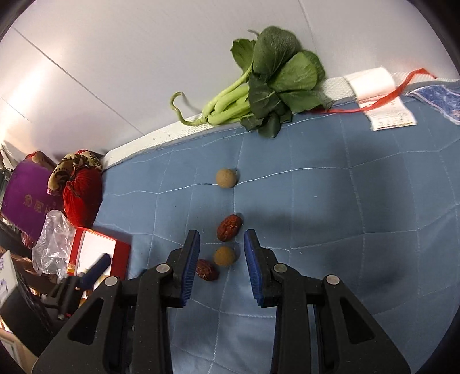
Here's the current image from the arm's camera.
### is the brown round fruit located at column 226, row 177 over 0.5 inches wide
yes

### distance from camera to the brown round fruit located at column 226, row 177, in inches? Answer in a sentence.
The estimated depth of the brown round fruit located at column 226, row 177 from the camera is 7.7 inches.

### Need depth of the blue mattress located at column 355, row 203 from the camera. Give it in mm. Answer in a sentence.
From where the picture was taken, the blue mattress located at column 355, row 203 is about 125 millimeters away.

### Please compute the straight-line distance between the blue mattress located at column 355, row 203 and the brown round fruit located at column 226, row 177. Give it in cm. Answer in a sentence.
A string stretched from the blue mattress located at column 355, row 203 to the brown round fruit located at column 226, row 177 would measure 13.7 centimeters.

